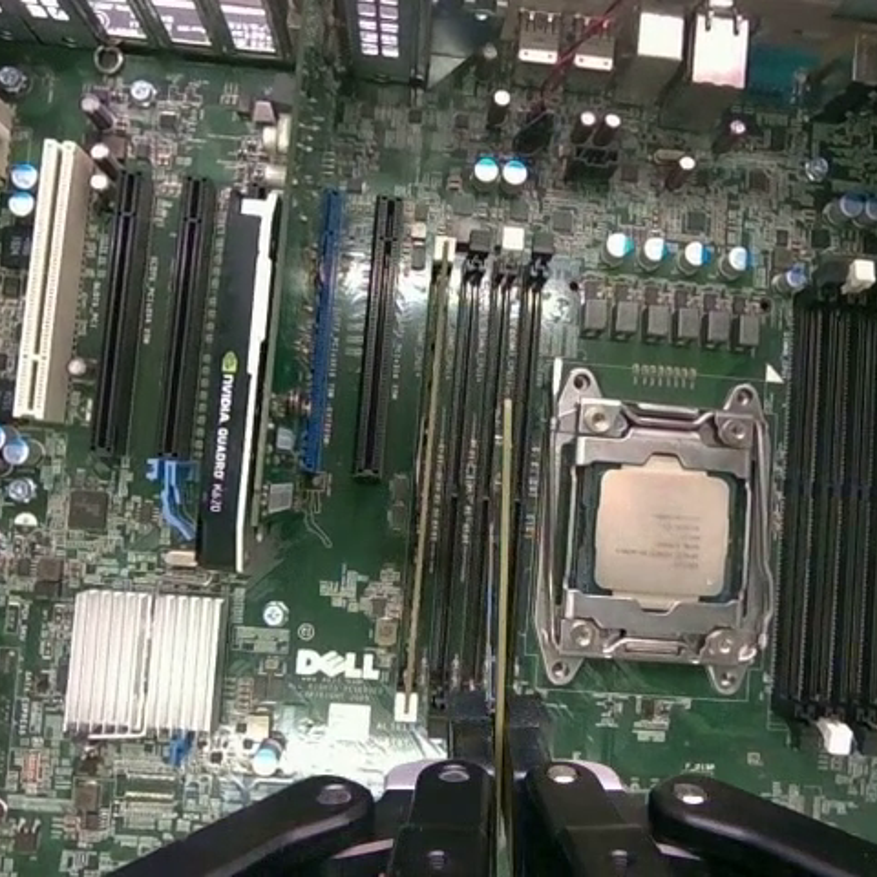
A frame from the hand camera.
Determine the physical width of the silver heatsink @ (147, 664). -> 44 mm
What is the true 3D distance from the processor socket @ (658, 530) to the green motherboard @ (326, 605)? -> 110 mm
